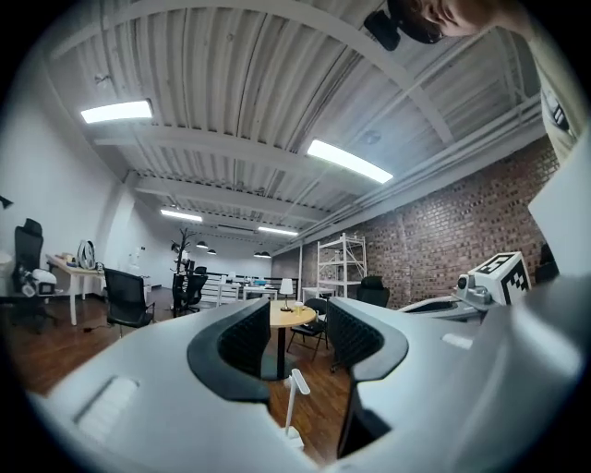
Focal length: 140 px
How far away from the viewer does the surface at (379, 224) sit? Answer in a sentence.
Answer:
Along the camera's viewing axis, the surface at (379, 224) is 2.53 metres out.
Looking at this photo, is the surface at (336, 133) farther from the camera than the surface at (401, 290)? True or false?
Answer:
false
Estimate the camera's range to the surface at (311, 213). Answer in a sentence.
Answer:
The depth of the surface at (311, 213) is 3.71 metres.
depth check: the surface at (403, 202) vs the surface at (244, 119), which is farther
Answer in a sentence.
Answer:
Between the surface at (403, 202) and the surface at (244, 119), the greater distance from the camera belongs to the surface at (403, 202).
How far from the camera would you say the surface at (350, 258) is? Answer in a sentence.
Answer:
The camera sees the surface at (350, 258) at a depth of 3.10 metres.
